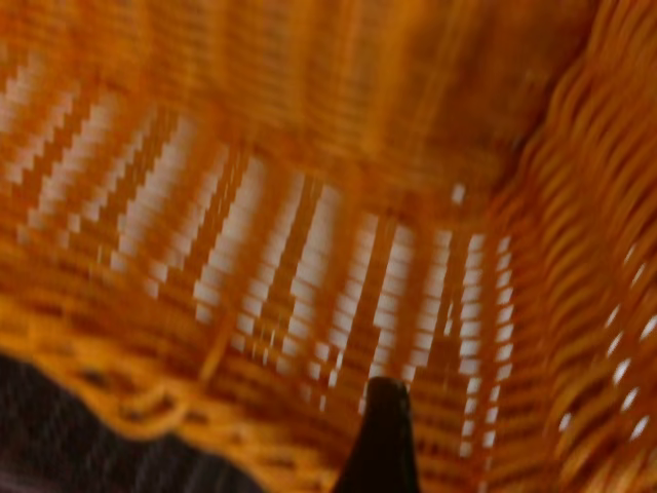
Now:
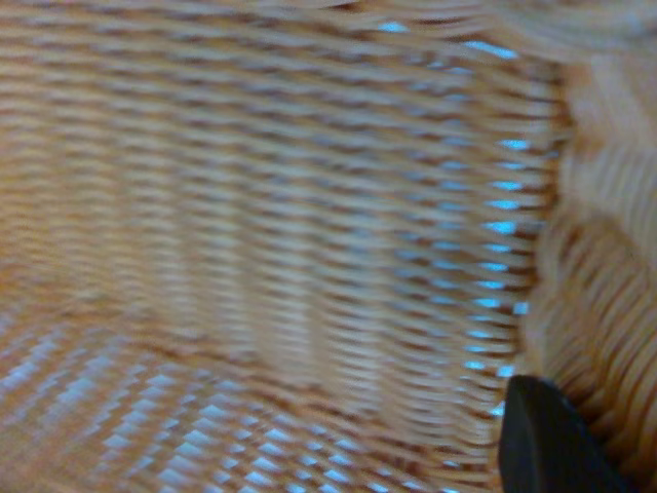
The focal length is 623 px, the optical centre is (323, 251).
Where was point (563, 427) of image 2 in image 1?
on the gripper
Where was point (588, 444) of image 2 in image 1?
on the gripper
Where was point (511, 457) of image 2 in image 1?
on the gripper
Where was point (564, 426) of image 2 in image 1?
on the gripper
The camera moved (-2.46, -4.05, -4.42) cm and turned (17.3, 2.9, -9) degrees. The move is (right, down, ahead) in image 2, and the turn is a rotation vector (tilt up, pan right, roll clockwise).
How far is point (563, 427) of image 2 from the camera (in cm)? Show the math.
Match in image 1: it moves with the camera, so can't triangulate
Estimated depth ≈ 10.2 cm
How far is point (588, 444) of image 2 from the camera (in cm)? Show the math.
Match in image 1: it moves with the camera, so can't triangulate
Estimated depth ≈ 9.8 cm
